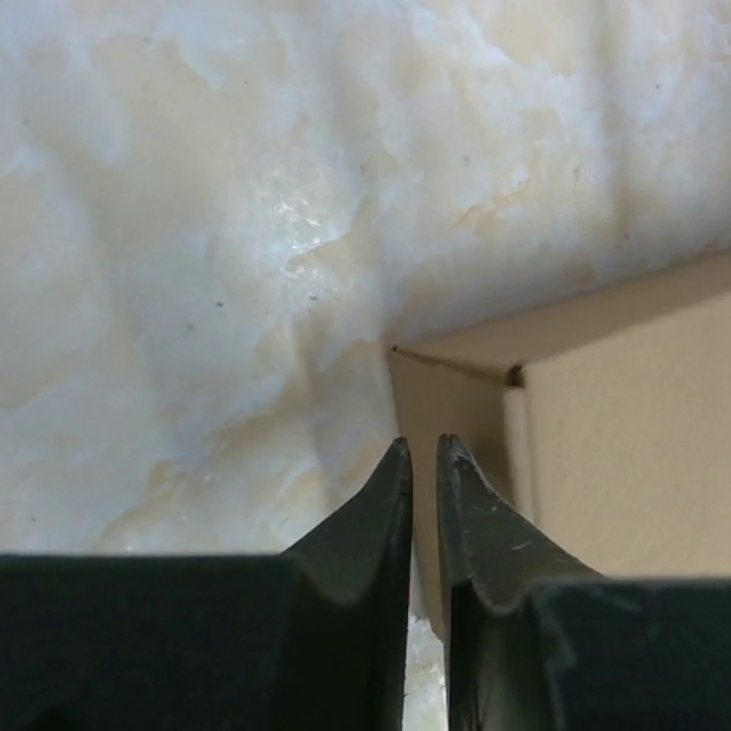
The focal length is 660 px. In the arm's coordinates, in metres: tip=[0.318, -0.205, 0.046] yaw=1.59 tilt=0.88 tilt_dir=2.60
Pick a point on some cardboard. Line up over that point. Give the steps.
Cardboard: at (666, 407)
Going straight down, the gripper lands at: (361, 421)
Gap right in the image ≈ 0.059 m
Gap up in the image ≈ 0.007 m
Image right, in the arm's axes = (cos(yaw), sin(yaw)) = (cos(1.59), sin(1.59)) = (-0.019, 1.000)
Image up, in the arm's axes = (-sin(yaw), cos(yaw)) = (-1.000, -0.019)
Move = gap right × image right + gap up × image up = 0.059 × (-0.019, 1.000) + 0.007 × (-1.000, -0.019) = (-0.008, 0.059) m
New position = tip + move = (0.318, -0.205) + (-0.008, 0.059) = (0.310, -0.146) m
Length of the move = √((-0.008)² + 0.059²) = 0.060 m
Already lined up (within 0.02 m)? 0.060 ≥ 0.02, so no
